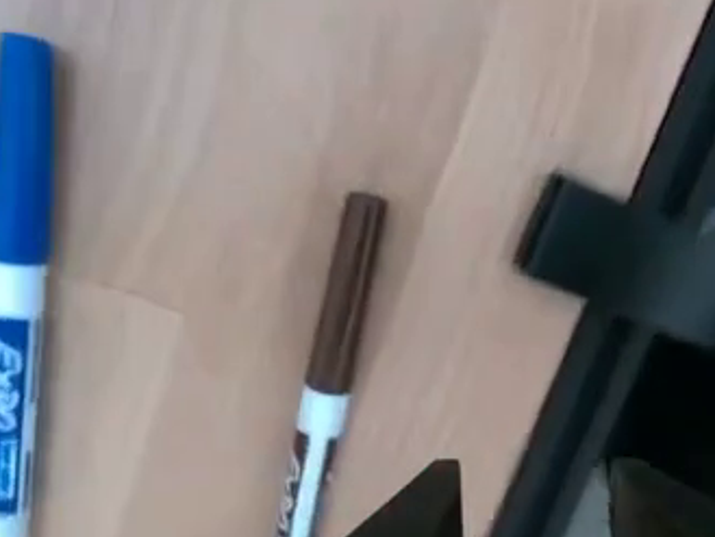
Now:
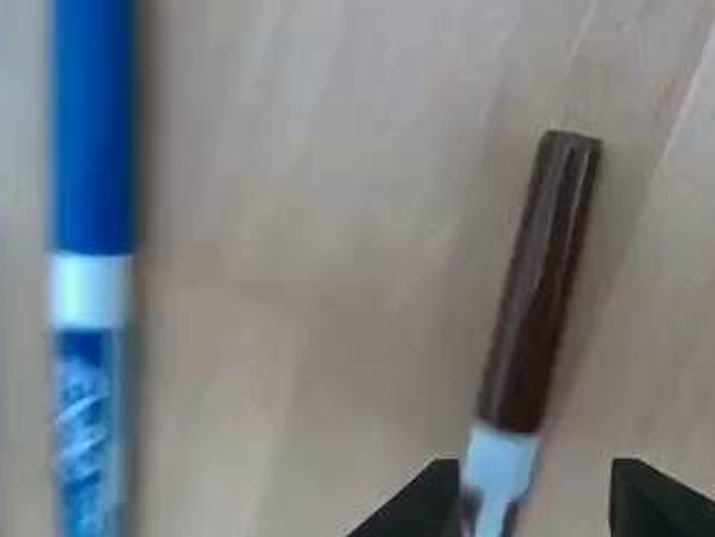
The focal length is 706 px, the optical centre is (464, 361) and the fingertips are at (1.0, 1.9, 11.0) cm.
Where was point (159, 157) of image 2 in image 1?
[69, 194]
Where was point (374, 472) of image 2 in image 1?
[231, 424]
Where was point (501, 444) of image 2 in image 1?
[323, 402]
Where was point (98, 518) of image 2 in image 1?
[13, 463]
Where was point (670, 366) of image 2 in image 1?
[439, 345]
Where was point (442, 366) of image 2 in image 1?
[280, 347]
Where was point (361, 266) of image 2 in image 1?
[221, 277]
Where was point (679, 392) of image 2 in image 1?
[446, 362]
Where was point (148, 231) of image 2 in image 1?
[60, 248]
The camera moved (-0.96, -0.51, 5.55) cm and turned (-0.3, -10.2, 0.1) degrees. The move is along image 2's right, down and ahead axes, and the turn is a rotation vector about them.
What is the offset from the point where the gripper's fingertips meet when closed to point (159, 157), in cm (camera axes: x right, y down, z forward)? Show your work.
In image 1: (69, 194)
Lens distortion: small
With the camera's turn undone = (69, 194) rotated by (0.3, 10.2, -0.1) degrees = (220, 204)
Disparity in x = 220 - 159 = 61 px
Pixels from centre = 220 - 464 = -244 px
Depth = (focal length * move right - pixels from centre * move ahead) / disparity = (706 * (-0.96) - (-244) * 5.55) / 61 = (-677.76 - (-1354.2)) / 61 = 676.44 / 61 = 11.1 cm
Right of the camera = (x - centre x) * depth / focal length = (159 - 464) * 11.1 / 706 = -4.8 cm
Down from the camera = (y - centre y) * depth / focal length = (157 - 361) * 11.1 / 706 = -3.2 cm
Offset = (right, down, depth) - fingertips = (-4.8, -3.2, 11.1) - (1.0, 1.9, 11.0) = (-5.8, -5.1, 0.1) cm
If I closed now, would that point be between the fingertips? no
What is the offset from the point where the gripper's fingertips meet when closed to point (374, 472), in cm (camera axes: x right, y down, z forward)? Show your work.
In image 1: (231, 424)
Lens distortion: small
With the camera's turn undone = (231, 424) rotated by (0.3, 10.2, -0.1) degrees = (364, 418)
Disparity in y = 418 - 472 = -54 px
Pixels from centre = 418 - 361 = 57 px
Depth = (focal length * move down - pixels from centre * move ahead) / disparity = (706 * (-0.51) - 57 * 5.55) / (-54) = (-360.06 - 316.35) / (-54) = -676.41 / (-54) = 12.5 cm
Right of the camera = (x - centre x) * depth / focal length = (374 - 464) * 12.5 / 706 = -1.6 cm
Down from the camera = (y - centre y) * depth / focal length = (472 - 361) * 12.5 / 706 = 2.0 cm
Offset = (right, down, depth) - fingertips = (-1.6, 2.0, 12.5) - (1.0, 1.9, 11.0) = (-2.6, 0.1, 1.5) cm
If I closed now, would that point be between the fingertips? maybe
